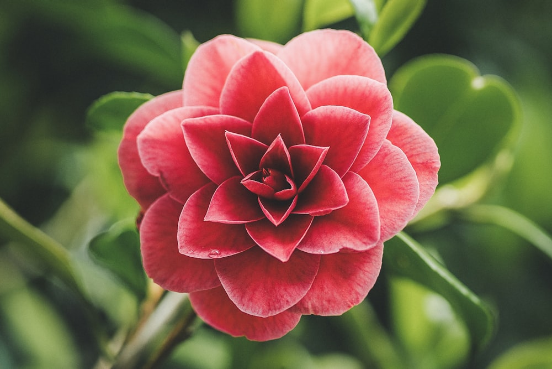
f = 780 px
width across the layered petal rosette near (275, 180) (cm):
7.5
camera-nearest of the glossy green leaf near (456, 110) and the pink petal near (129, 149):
pink petal
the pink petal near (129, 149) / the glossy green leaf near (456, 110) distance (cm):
10.8
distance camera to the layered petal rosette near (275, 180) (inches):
7.6
